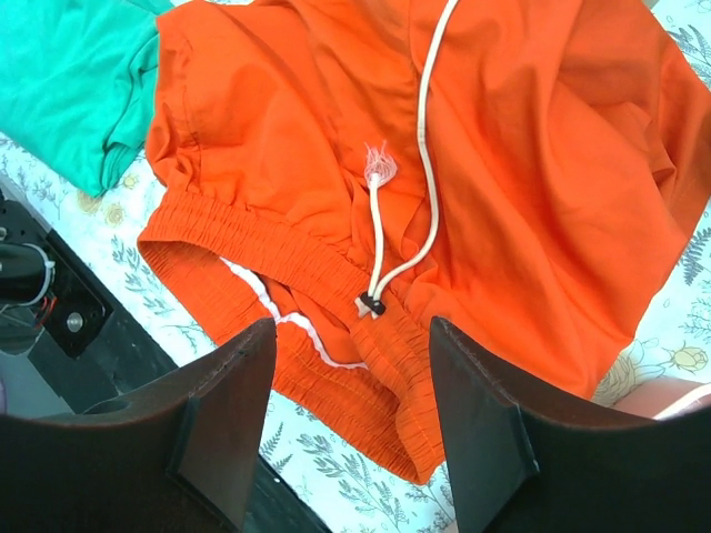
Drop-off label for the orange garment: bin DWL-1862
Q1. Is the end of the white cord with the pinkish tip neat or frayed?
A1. Frayed

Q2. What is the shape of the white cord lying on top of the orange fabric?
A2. It is long and thin, and bends back on itself in a curved hook.

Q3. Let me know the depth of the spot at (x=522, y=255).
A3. Its depth is about 265 mm.

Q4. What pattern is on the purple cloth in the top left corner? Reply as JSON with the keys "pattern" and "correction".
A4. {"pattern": null, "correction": "The cloth in the top left corner is green, not purple, and it looks plain."}

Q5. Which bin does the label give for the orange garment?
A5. Bin DWL-1862

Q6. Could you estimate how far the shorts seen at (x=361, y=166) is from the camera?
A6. 351 mm.

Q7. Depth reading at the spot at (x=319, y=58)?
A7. Roughly 340 mm from the viewpoint.

